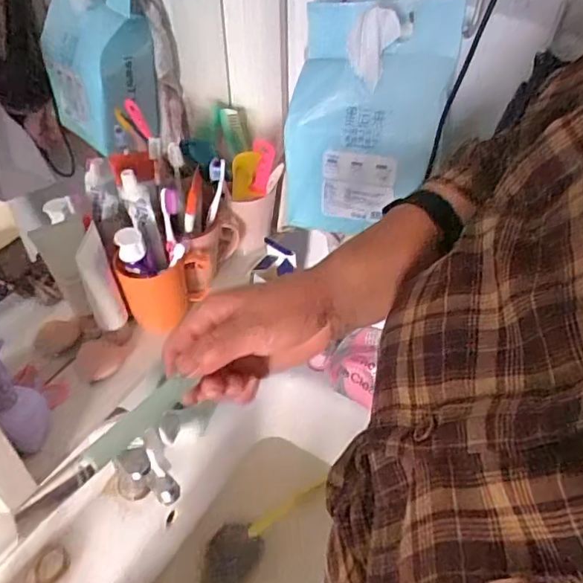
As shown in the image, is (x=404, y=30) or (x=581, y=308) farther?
(x=404, y=30)

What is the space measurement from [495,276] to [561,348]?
2.33 inches

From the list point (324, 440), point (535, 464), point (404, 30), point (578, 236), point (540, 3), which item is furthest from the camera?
point (324, 440)

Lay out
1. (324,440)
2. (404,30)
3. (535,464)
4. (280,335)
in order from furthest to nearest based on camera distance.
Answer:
(324,440) > (404,30) > (280,335) > (535,464)

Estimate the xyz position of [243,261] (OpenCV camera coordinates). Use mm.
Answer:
(-74, -47, 851)

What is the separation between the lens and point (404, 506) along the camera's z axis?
0.248m

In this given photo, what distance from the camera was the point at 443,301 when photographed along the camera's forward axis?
0.280 metres

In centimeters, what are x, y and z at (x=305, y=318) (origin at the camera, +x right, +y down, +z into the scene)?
(0.9, 1.7, 34.6)

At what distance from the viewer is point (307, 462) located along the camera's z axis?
0.984 m

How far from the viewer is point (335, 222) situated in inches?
27.57

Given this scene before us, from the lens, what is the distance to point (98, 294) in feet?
2.144

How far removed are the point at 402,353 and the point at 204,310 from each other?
125mm

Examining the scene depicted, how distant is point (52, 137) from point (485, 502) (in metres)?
0.986

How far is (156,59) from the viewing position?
2.590 feet

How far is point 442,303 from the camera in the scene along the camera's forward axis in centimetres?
28.0

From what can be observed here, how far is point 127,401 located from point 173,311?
1.284ft

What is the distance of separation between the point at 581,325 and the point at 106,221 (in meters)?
0.602

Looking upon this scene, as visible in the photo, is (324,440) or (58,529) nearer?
(58,529)

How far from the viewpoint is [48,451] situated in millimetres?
616

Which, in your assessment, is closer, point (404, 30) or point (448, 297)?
point (448, 297)

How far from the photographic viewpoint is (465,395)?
243 mm

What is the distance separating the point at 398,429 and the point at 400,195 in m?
0.430

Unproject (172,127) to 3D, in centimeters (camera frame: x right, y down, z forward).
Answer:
(-18.6, -25.5, 85.0)
